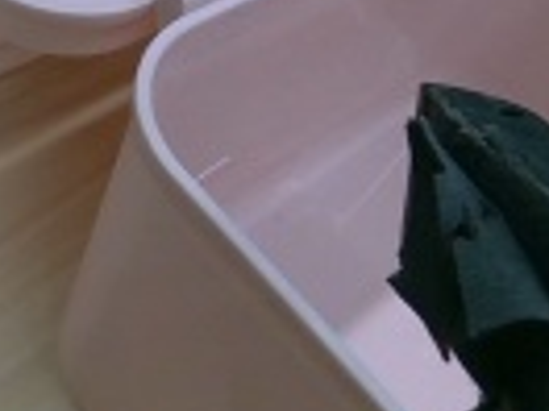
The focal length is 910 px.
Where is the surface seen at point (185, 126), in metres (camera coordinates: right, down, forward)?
(-0.021, -0.019, 0.213)

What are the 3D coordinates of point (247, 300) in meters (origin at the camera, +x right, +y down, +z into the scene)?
(-0.005, 0.016, 0.160)

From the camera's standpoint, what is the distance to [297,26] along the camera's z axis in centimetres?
21.7

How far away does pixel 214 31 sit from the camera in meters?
0.18

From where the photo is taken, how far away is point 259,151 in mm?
280

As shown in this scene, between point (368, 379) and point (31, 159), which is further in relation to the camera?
point (31, 159)

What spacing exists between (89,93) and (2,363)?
10.4 centimetres

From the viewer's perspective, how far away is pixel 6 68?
11.95 inches

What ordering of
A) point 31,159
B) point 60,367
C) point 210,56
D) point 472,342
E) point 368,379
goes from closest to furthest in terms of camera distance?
point 472,342
point 368,379
point 210,56
point 60,367
point 31,159

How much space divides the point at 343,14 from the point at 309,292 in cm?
10.5

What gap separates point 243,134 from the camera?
0.841 feet

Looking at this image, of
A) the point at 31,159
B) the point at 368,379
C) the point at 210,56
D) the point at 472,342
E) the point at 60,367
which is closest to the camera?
the point at 472,342

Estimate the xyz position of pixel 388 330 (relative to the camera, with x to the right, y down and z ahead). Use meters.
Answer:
(0.035, 0.039, 0.308)

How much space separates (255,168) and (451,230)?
0.20 metres

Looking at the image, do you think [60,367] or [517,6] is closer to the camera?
[60,367]

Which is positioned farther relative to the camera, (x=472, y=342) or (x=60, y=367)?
(x=60, y=367)

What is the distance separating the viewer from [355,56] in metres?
0.27

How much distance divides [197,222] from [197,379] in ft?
0.15

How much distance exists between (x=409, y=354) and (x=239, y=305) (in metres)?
0.15

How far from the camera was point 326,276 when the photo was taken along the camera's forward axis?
31.0cm

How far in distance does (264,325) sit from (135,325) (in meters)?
0.05

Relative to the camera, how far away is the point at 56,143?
29.9 centimetres

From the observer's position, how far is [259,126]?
259mm
